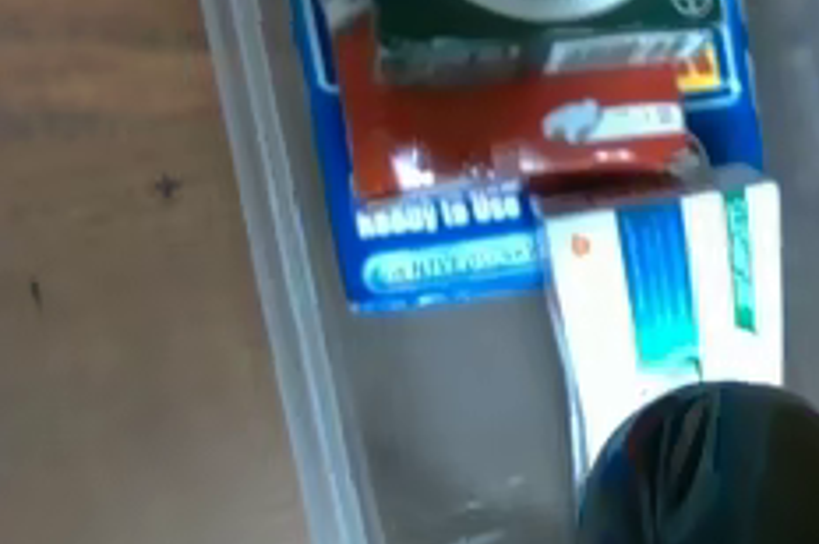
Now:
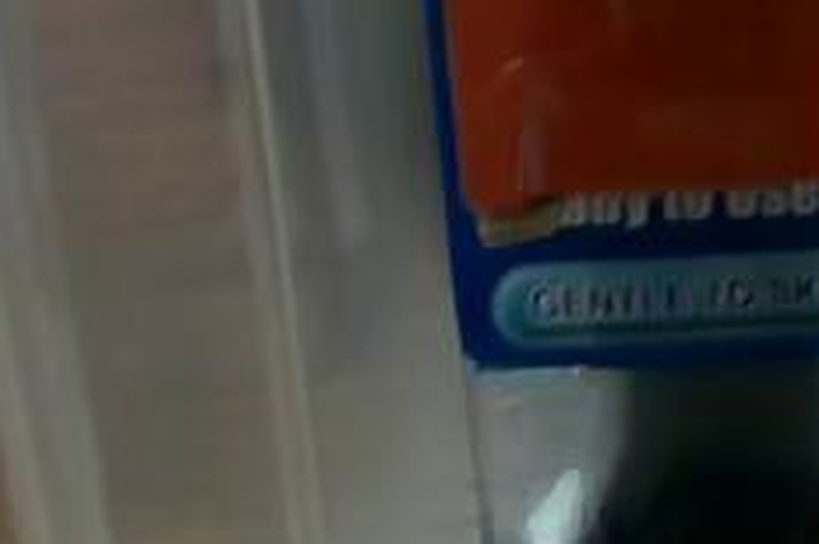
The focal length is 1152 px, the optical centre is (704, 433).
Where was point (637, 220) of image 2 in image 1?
[432, 227]
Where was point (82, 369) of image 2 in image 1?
[91, 362]
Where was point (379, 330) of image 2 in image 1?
[271, 323]
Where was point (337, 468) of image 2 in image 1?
[251, 408]
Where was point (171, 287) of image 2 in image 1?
[145, 309]
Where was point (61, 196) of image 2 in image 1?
[77, 262]
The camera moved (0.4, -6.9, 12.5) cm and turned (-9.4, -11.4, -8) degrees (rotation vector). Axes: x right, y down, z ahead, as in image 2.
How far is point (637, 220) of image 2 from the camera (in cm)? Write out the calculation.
Same point in image 1: (432, 227)
Lens distortion: small
Without the rotation = (432, 227) rotated by (9.4, 11.4, 8) degrees = (704, 11)
Parallax in y = 11 - 220 = -209 px
Pixels from centre = 11 - 433 = -422 px
Depth = (focal length * move down - pixels from centre * move ahead) / parallax = (1152 * (-6.9) - (-422) * 12.5) / (-209) = (-7948.8 - (-5275)) / (-209) = -2673.8 / (-209) = 12.8 cm
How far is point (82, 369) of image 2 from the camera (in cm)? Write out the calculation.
Same point in image 1: (91, 362)
Lens distortion: small
Without the rotation = (91, 362) rotated by (9.4, 11.4, 8) degrees = (375, 116)
Parallax in x = 375 - 82 = 293 px
Pixels from centre = 375 - 704 = -329 px
Depth = (focal length * move right - pixels from centre * move ahead) / parallax = (1152 * 0.4 - (-329) * 12.5) / 293 = (460.8 - (-4112.5)) / 293 = 4573.3 / 293 = 15.6 cm
